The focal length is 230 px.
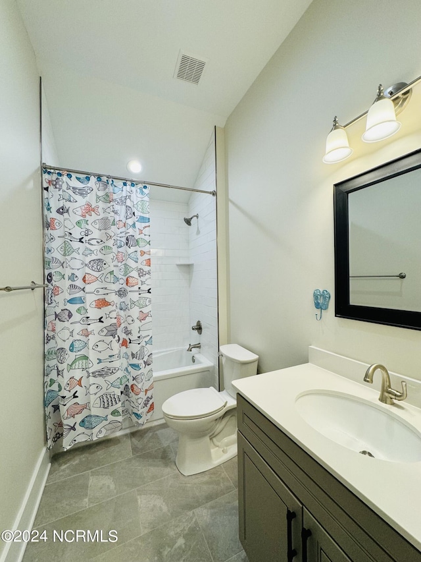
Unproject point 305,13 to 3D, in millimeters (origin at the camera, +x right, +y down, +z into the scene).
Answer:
(548, -1540, 1309)

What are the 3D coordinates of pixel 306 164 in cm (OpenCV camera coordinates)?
(56, -68, 132)

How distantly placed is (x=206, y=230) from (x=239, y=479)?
2.06 m

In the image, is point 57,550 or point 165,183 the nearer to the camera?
point 57,550

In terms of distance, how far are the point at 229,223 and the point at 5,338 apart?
5.81 feet

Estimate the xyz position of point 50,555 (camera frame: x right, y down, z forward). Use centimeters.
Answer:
(-78, 133, 110)

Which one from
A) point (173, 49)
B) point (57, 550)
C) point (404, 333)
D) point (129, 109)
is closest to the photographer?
point (404, 333)

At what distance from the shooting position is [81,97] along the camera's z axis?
5.93ft

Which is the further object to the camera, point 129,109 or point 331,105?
point 129,109

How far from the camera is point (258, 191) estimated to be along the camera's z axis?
1.74m

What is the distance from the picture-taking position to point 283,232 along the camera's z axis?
1494mm

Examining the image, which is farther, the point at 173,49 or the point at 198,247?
the point at 198,247

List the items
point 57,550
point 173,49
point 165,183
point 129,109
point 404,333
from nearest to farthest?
point 404,333 → point 57,550 → point 173,49 → point 129,109 → point 165,183

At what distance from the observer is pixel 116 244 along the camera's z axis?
1.91 meters

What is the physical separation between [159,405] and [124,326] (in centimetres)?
84

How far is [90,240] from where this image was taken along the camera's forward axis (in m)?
1.81

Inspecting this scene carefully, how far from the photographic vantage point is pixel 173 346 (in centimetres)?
293

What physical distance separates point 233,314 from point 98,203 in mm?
1497

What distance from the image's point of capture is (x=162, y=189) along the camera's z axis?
271cm

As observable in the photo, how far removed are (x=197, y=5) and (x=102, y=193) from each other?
4.27ft

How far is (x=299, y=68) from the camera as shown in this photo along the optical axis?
1354mm

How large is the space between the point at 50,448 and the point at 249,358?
5.28 ft

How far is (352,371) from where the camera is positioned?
1055 millimetres
